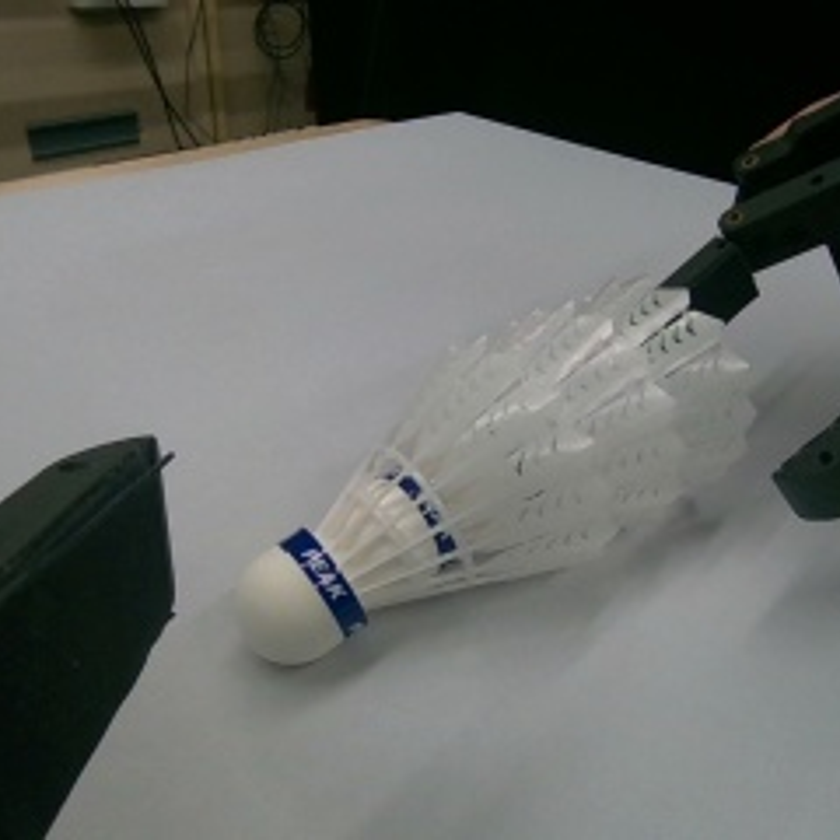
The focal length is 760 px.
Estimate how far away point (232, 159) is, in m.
0.495
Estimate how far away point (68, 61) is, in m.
1.343
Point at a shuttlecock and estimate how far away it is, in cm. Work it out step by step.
Location: (579, 414)
Opposite edges: (240, 582), (734, 358)
Apparent span = √((734 − 240)² + (582 − 358)²) = 542 px
Physical span ≈ 12.7 cm
Depth = focal length × physical span ÷ apparent span = 760 × 12.7 ÷ 542 = 17.8 cm
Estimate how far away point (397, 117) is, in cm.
146.9
